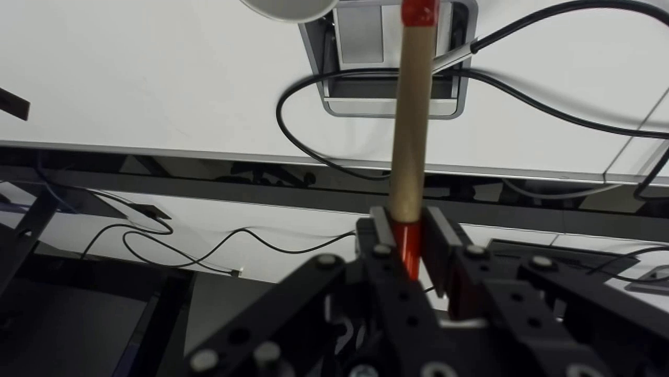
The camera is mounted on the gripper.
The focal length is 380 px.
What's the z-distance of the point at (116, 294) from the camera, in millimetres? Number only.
868
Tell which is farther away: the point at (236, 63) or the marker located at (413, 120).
point at (236, 63)
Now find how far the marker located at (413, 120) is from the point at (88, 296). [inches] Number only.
37.8
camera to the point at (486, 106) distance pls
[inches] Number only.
16.5
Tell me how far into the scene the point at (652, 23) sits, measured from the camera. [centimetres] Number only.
30.4
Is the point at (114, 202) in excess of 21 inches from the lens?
yes
